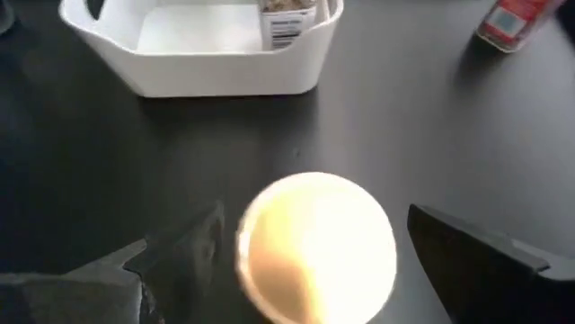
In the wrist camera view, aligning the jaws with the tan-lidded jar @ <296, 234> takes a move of 0.8 cm left and 0.4 cm down.
